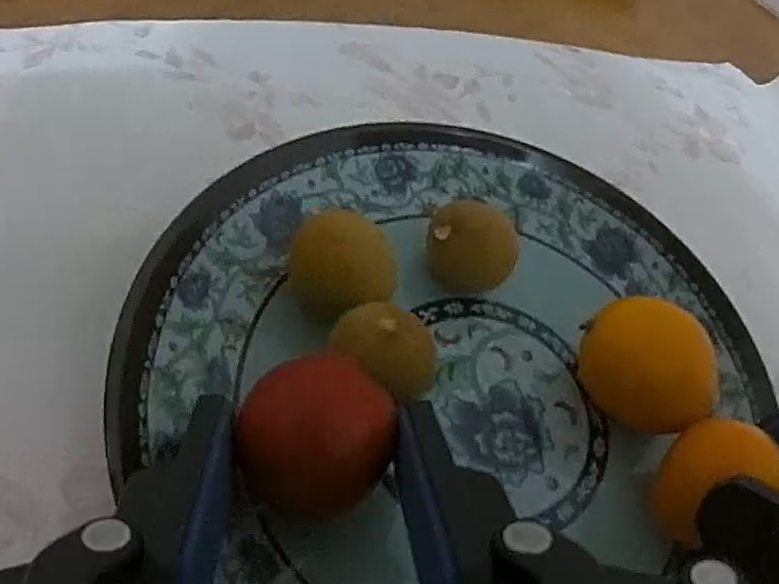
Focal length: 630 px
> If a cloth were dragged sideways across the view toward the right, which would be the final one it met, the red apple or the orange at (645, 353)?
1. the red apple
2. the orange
2
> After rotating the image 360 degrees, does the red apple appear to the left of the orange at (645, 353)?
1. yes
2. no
1
